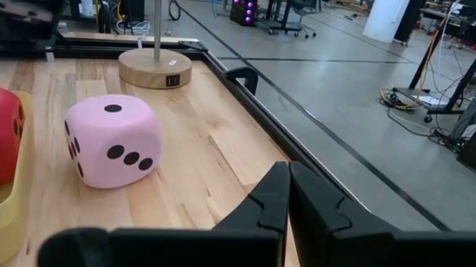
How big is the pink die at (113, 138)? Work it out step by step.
Real size ≈ 10.1 cm
Edges: (104, 95), (123, 184)
Size in the image = √((123 - 104)² + (184 - 95)²) = 91 px
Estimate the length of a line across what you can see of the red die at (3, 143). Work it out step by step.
Real size ≈ 9.2 cm
Edges: (3, 89), (3, 182)
Size in the image = 182 - 89 = 93 px
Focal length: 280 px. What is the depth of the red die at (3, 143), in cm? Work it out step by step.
Distance = focal length × real size / size in the image = 280 × 9.2 / 93 = 27.7 cm
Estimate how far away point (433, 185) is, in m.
1.993
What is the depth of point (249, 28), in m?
4.844
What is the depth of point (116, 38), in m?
0.688
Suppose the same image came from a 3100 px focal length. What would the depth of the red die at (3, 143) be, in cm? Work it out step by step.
Distance = focal length × real size / size in the image = 3100 × 9.2 / 93 = 306.7 cm
